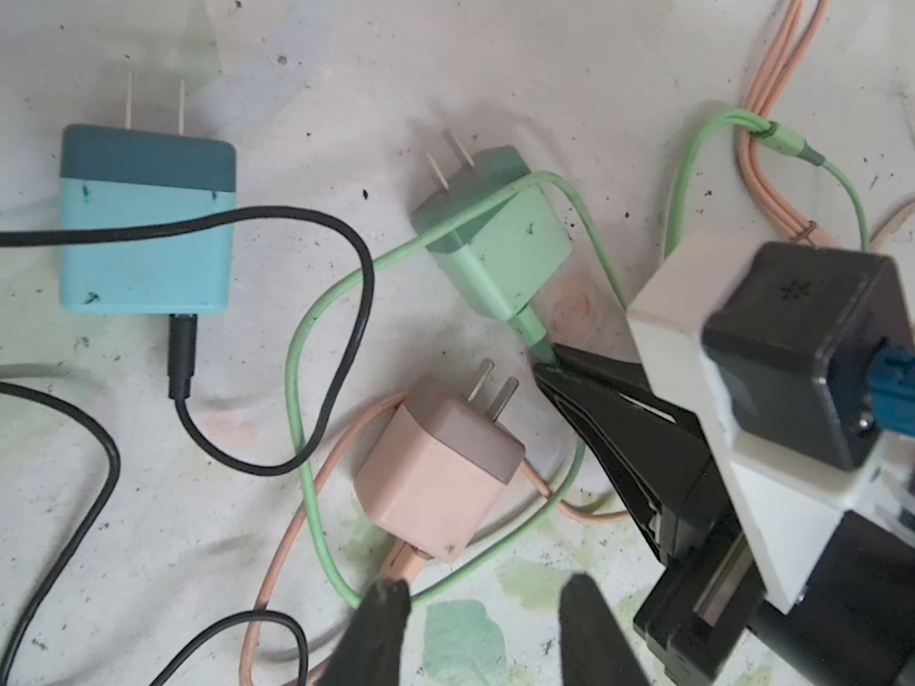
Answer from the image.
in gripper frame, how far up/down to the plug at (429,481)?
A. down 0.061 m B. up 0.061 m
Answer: A.
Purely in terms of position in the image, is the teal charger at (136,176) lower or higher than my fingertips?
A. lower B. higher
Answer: B.
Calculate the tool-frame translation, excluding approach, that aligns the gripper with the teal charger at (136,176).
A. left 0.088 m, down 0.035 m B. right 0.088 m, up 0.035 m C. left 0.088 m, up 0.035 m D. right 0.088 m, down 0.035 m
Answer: C.
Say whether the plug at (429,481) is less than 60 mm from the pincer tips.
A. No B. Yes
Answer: A.
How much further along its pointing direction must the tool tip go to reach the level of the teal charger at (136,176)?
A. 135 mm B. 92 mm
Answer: B.
